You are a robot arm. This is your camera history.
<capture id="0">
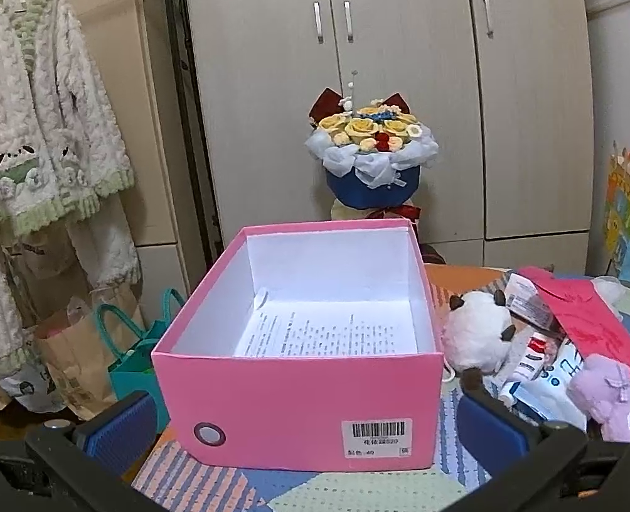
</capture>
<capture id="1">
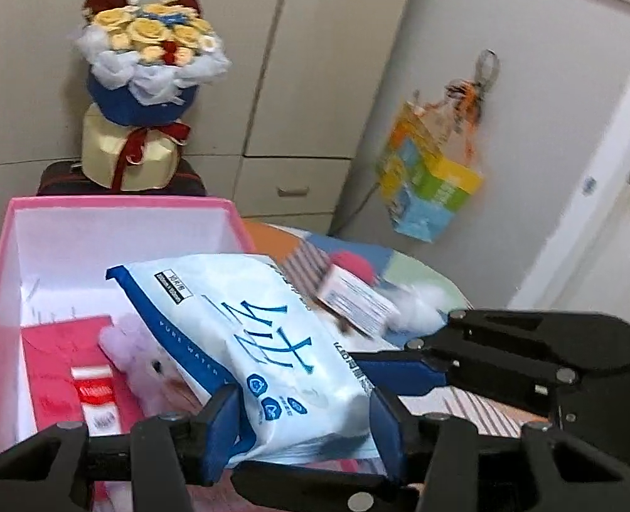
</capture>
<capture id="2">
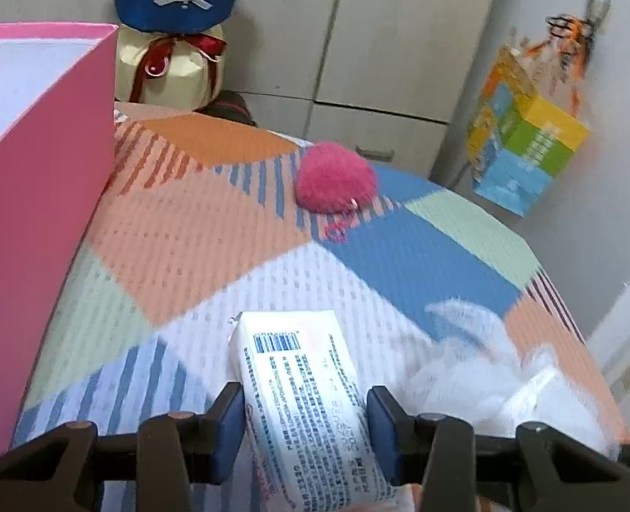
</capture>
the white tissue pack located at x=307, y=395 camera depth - 14.1 cm
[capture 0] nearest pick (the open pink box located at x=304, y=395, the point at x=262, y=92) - The open pink box located at x=304, y=395
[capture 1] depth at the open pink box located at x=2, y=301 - 28.5 cm
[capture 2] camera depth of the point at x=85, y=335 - 21.2 cm
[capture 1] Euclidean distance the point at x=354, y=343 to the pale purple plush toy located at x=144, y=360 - 22.7 cm
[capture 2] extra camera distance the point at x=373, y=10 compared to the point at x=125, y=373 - 67.9 cm
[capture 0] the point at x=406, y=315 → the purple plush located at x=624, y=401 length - 28.9 cm
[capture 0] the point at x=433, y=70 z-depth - 108.4 cm
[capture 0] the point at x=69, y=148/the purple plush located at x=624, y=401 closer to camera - The purple plush located at x=624, y=401
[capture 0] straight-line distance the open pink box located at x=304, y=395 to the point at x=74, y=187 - 99.7 cm
